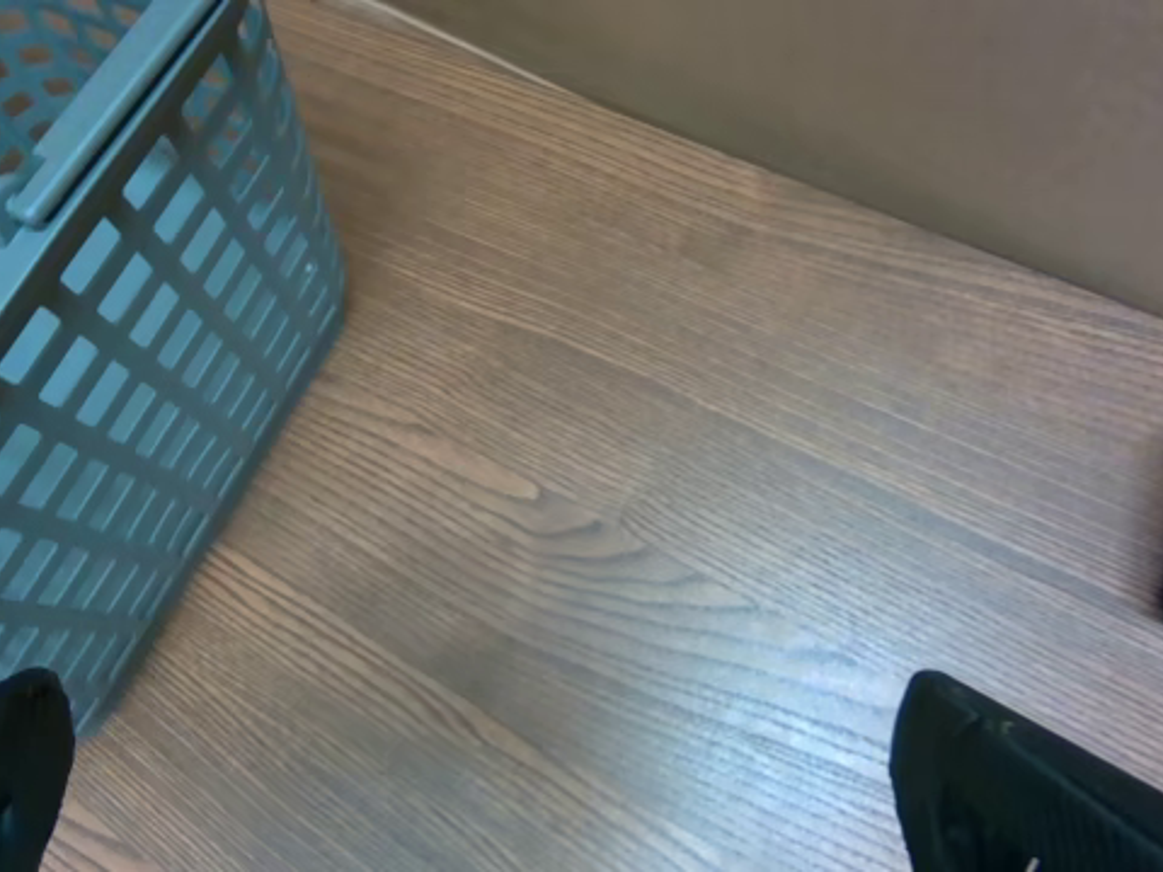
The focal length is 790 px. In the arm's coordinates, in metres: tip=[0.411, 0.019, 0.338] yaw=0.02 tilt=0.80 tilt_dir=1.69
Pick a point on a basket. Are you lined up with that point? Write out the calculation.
Basket: pixel (15, 257)
Spot straight below the gripper: (532, 717)
Gap right in the picture ≈ -0.135 m
Gap up in the picture ≈ 0.121 m
Picture right, in the arm's axes = (cos(yaw), sin(yaw)) = (cos(0.02), sin(0.02)) = (1.000, 0.020)
Picture up, in the arm's axes = (-sin(yaw), cos(yaw)) = (-0.020, 1.000)
Move = gap right * picture right + gap up * picture up = -0.135 * (1.000, 0.020) + 0.121 * (-0.020, 1.000) = (-0.137, 0.118) m
New position = tip + move = (0.411, 0.019) + (-0.137, 0.118) = (0.274, 0.137) m
Length of the move = sqrt((-0.137)^2 + 0.118^2) = 0.181 m
Lined up (within 0.02 m)? 0.181 >= 0.02, so no
